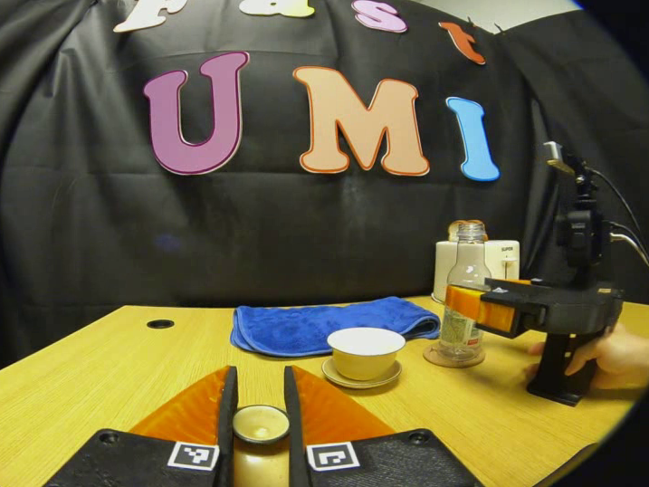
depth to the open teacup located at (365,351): 26.5 cm
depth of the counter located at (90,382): 19.7 cm
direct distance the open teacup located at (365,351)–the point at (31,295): 70.7 cm
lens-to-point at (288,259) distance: 62.0 cm
